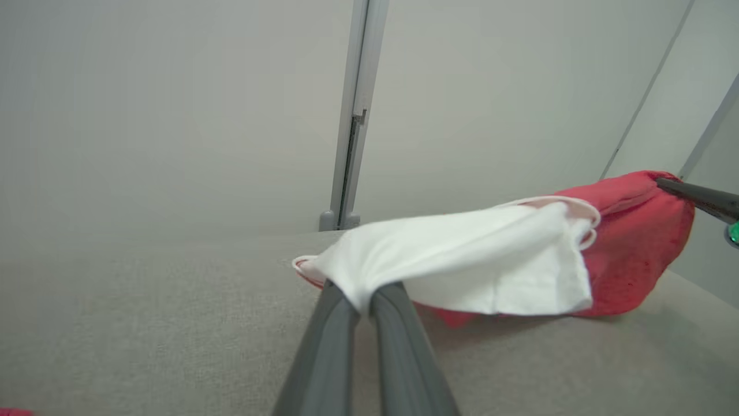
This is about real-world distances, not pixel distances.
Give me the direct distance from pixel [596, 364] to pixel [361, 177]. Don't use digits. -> fifty-six centimetres
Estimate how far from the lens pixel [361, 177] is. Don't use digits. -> seventy centimetres
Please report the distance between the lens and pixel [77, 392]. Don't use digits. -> seventeen centimetres
